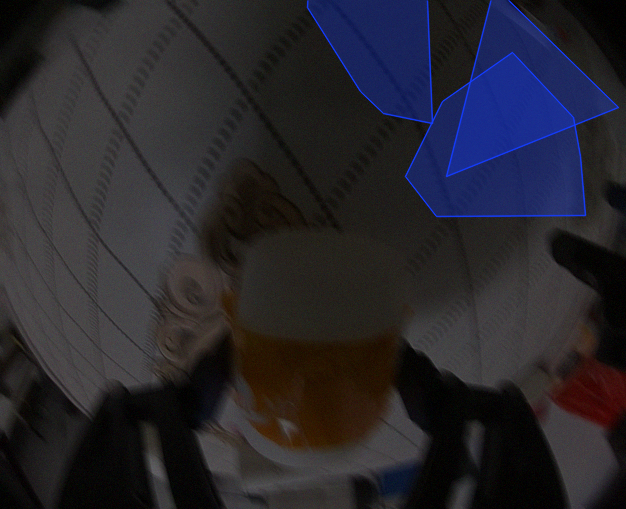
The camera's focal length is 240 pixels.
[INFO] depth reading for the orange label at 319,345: 7.3 centimetres
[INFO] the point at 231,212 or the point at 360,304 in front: the point at 360,304
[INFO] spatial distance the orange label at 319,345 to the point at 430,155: 9.3 centimetres
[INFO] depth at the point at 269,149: 8.8 centimetres
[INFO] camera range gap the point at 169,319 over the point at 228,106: 5.1 centimetres
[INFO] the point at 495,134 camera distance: 8.5 centimetres
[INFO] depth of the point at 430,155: 9.3 centimetres
